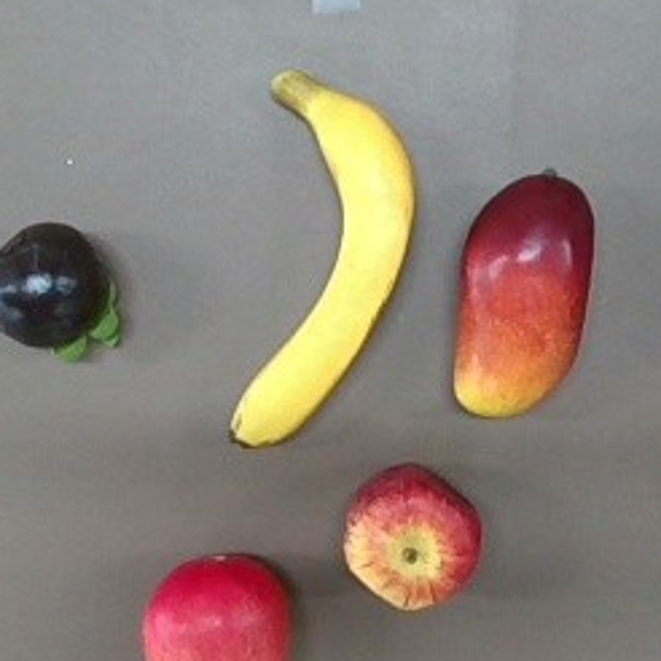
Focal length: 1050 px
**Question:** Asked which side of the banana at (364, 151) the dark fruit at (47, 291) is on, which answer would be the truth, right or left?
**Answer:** left

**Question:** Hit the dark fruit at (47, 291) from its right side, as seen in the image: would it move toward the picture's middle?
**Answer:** no

